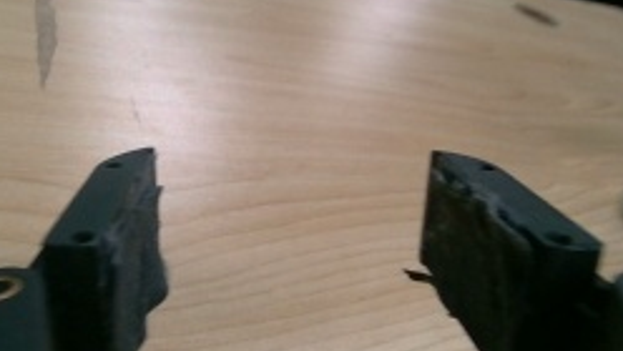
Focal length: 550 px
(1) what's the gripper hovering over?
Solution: a light wood-grain surface
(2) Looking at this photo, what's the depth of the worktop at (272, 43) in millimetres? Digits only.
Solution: 308
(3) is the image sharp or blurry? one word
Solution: Blurry
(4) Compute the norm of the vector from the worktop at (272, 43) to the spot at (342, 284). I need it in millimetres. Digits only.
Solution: 170
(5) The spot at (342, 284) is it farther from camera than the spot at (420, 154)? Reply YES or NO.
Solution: NO
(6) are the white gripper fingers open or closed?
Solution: They're open, but the fingers are black, not white.
